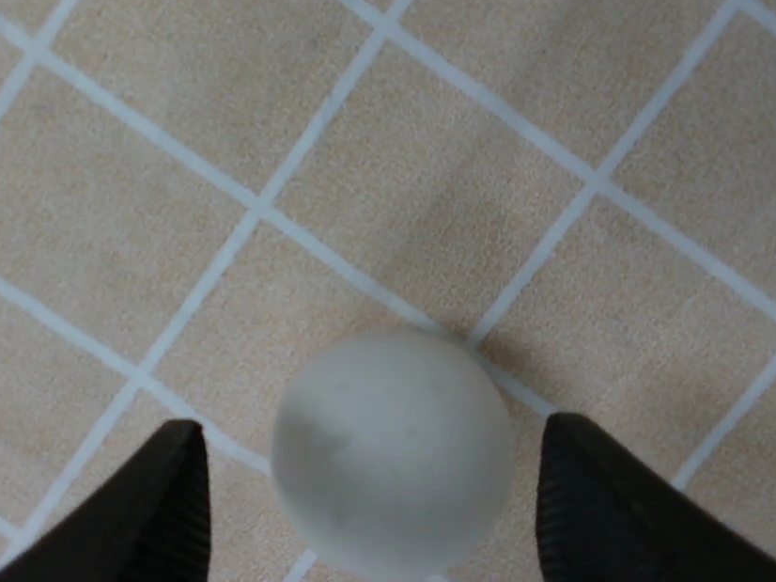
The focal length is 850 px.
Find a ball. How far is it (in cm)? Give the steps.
Location: (391, 456)
Edges: (271, 456), (513, 456)
Size in the image = 513 − 271 = 242 px
Actual size ≈ 4.0 cm
Distance from the camera = focal length × actual size ÷ size in the image = 850 × 4.0 ÷ 242 = 14.0 cm
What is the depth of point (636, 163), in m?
0.154
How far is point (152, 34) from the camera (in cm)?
15.1
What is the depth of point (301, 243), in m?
0.157
